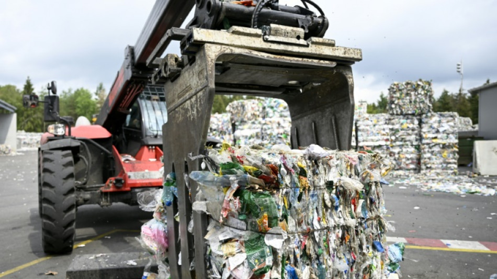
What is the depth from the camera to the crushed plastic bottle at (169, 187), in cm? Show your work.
Edges: (173, 172), (168, 206)
Physical span across the view ≈ 26.5 cm
Apparent span = √((173 − 168)² + (206 − 172)²) = 34 px
Focal length ≈ 390 px
Distance from the camera = focal length × physical span / apparent span = 390 × 26.5 / 34 = 304.0 cm
